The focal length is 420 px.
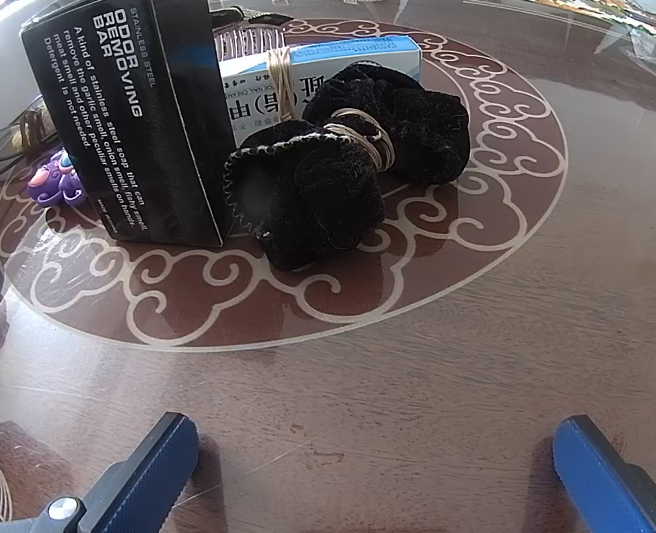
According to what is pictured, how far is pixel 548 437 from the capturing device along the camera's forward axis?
4.04 inches

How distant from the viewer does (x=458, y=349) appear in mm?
125

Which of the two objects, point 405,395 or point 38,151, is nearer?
point 405,395

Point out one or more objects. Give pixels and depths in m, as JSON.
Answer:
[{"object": "blue-and-white carton", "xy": [325, 64], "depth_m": 0.175}, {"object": "tall black box", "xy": [132, 113], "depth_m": 0.117}]

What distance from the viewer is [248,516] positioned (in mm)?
98

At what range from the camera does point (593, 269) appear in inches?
5.48

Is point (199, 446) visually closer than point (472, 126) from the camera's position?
Yes

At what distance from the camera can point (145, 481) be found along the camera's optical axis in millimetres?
80

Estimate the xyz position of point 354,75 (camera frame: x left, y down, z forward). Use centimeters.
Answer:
(-0.9, -7.7, 15.7)

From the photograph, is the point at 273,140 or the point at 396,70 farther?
the point at 396,70

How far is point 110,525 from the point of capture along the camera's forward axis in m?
0.063

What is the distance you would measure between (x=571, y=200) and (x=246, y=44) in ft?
0.668

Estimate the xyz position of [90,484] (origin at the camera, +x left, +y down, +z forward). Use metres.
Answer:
(0.077, 0.066, 0.104)

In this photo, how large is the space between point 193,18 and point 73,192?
0.389ft

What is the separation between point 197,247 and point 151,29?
0.290ft

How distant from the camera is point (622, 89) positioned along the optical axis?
9.63 inches

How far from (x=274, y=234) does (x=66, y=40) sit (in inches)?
3.78

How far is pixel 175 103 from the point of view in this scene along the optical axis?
113mm
